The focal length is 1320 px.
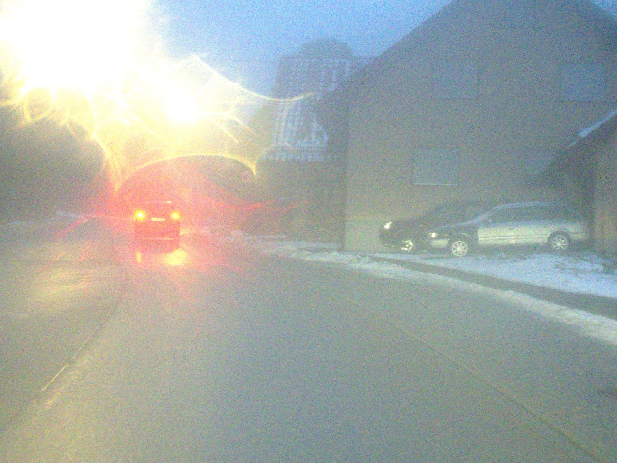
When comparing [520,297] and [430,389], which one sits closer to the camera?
[430,389]

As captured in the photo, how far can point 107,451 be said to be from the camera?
8.26 metres

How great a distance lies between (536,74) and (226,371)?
99.6ft

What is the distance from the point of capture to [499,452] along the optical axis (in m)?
8.48

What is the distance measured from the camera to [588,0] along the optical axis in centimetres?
4063

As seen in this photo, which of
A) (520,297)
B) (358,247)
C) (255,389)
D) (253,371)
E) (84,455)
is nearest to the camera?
(84,455)

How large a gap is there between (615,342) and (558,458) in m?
8.00

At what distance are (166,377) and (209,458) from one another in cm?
368

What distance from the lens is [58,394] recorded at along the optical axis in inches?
425

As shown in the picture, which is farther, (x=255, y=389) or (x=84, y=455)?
(x=255, y=389)

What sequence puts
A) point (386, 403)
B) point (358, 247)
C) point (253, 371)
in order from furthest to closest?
point (358, 247) > point (253, 371) > point (386, 403)

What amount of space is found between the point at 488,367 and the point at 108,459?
5885 millimetres

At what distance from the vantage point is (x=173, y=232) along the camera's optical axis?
4833cm

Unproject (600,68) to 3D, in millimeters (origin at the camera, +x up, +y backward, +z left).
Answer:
(5028, -41068, -9086)

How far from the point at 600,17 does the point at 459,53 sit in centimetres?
448

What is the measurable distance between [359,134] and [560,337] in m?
25.8

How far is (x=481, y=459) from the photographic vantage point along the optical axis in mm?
8332

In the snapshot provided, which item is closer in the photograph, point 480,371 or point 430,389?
point 430,389

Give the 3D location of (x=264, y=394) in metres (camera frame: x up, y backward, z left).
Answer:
(-1.35, -11.05, 0.37)

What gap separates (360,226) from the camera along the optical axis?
4151 cm

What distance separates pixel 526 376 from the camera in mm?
12342

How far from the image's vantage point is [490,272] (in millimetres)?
29506

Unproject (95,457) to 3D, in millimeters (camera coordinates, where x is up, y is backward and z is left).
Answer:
(-1364, -8059, 1294)
